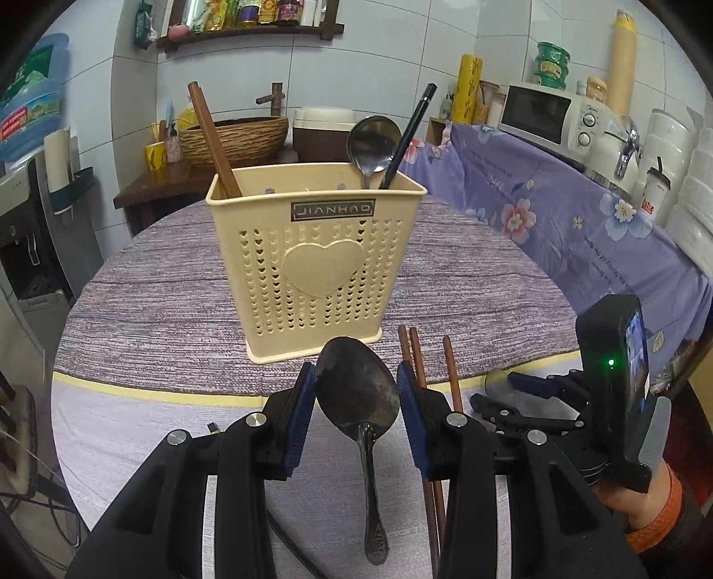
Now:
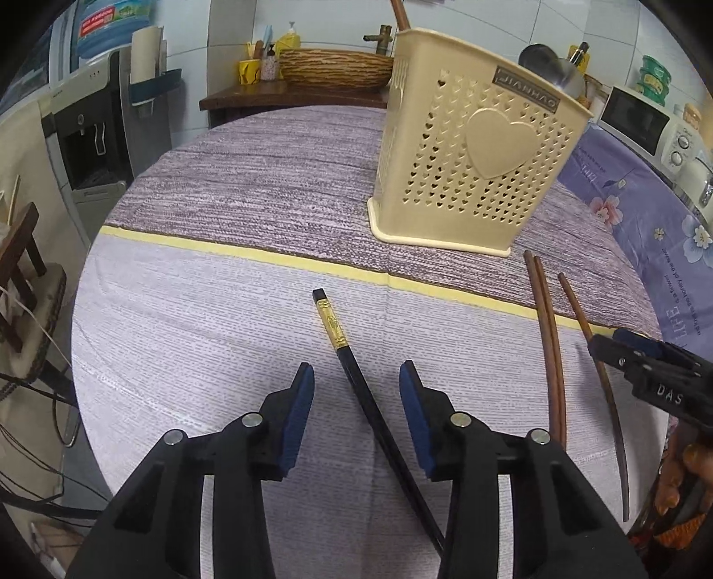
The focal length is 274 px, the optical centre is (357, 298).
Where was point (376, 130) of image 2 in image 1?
hidden
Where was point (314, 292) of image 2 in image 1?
[209, 426]
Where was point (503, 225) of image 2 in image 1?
[360, 321]
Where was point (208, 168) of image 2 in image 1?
[120, 304]
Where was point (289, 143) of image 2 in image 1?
[183, 259]
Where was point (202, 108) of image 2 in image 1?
[116, 206]
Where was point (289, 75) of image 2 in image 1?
[189, 159]
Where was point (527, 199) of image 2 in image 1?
[375, 294]
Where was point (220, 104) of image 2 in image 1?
[132, 200]
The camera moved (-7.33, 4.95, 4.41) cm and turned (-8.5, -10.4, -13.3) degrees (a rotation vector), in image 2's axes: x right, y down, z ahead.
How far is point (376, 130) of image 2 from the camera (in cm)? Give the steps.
Match in image 1: hidden, so can't triangulate
Estimated depth ≈ 38.8 cm
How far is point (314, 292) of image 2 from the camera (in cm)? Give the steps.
Match in image 1: (209, 426)
Lens distortion: too large to triangulate
Estimated depth ≈ 16.0 cm
